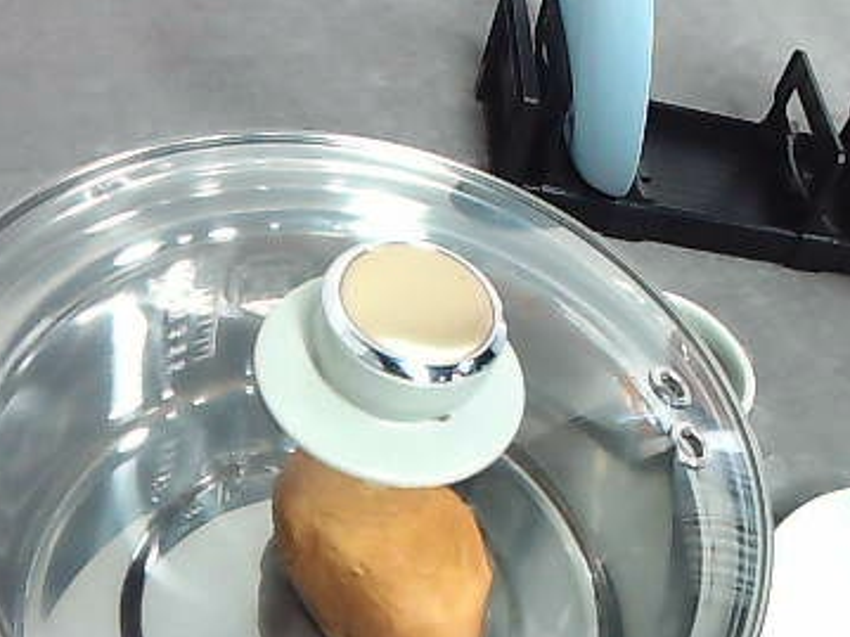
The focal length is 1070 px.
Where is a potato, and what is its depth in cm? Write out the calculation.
Pixel: (391, 578)
Opposite edges: (281, 556), (488, 606)
Apparent span = sqrt((488 - 281)**2 + (606 - 556)**2) = 213 px
Real span ~ 7.1 cm
Distance from the camera = focal length * real span / apparent span = 1070 * 7.1 / 213 = 35.7 cm
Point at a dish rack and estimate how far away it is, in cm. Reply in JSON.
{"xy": [815, 176], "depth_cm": 65.3}
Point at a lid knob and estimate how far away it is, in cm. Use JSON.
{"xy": [408, 327], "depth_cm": 25.6}
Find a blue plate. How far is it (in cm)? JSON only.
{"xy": [602, 20], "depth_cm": 48.8}
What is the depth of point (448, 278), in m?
0.270
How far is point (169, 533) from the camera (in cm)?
37.9
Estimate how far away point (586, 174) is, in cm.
57.7
